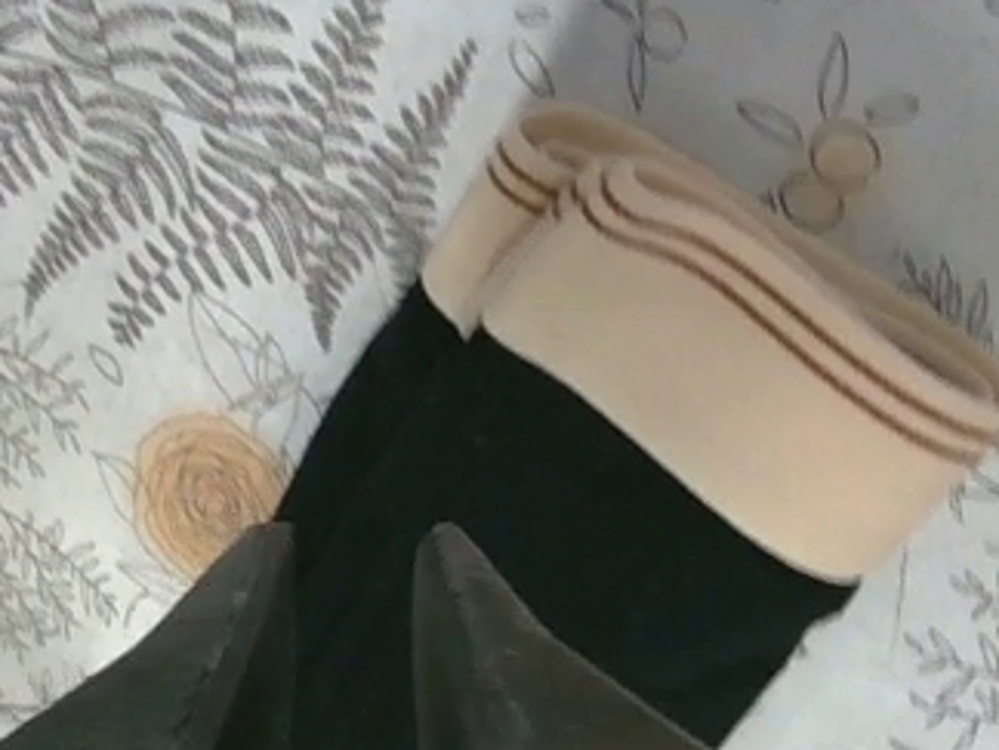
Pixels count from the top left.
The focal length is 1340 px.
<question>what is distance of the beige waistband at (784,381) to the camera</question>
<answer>Roughly 7 inches from the viewpoint.</answer>
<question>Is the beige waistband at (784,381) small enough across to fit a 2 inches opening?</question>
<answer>Yes</answer>
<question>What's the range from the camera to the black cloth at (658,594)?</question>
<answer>Estimated at 8 inches.</answer>
